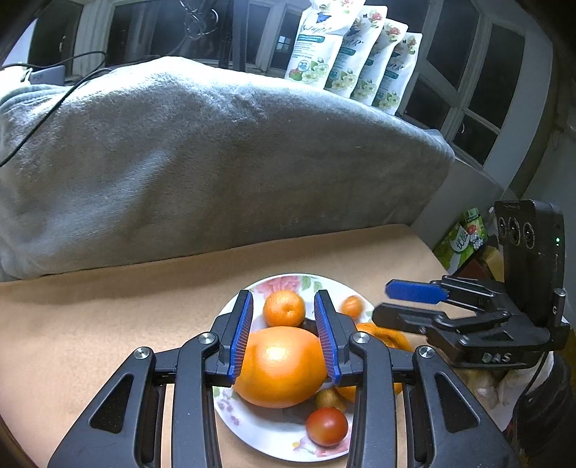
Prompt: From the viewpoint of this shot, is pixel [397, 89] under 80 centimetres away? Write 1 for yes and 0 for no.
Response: 1

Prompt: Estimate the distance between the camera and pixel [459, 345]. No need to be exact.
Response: 8 centimetres.

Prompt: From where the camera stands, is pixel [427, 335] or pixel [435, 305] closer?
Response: Pixel [427, 335].

